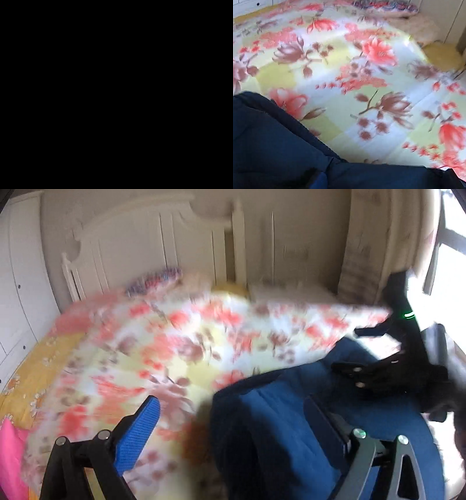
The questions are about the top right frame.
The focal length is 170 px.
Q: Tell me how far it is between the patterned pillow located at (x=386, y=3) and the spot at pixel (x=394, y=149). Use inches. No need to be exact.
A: About 32 inches.
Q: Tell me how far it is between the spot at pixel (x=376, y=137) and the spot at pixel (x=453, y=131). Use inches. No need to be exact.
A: About 4 inches.
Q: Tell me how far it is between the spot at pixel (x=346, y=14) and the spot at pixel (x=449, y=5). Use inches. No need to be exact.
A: About 31 inches.
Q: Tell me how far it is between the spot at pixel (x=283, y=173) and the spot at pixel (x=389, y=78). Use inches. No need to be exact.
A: About 8 inches.
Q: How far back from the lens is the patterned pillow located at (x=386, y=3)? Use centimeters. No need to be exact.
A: About 78 centimeters.
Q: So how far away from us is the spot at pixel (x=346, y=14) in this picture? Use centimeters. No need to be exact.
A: About 37 centimeters.
